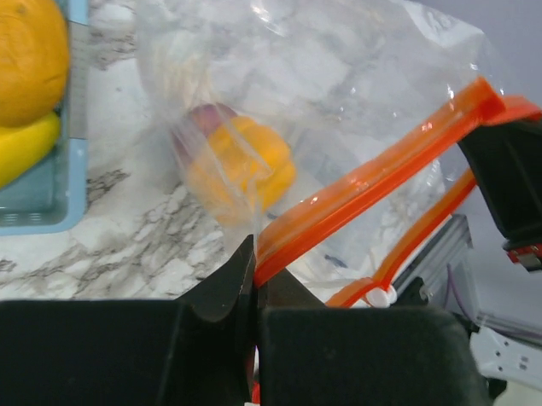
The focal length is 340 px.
### Is the spot at (519,122) or is the spot at (347,108) the farther one from the camera?
the spot at (347,108)

### Distance between the spot at (365,75) and the spot at (519,122) please
I get 398mm.

### So how far away from us is the spot at (365,75) in this picture?
Somewhere near 534mm.

### Less than 400mm from the camera: is that where the spot at (492,263) is?
Nope.

### Camera-to-spot at (229,24) range?
The camera is 390mm from the spot at (229,24).

### How far does the camera sit from the spot at (491,257)?
Looks like 753mm.

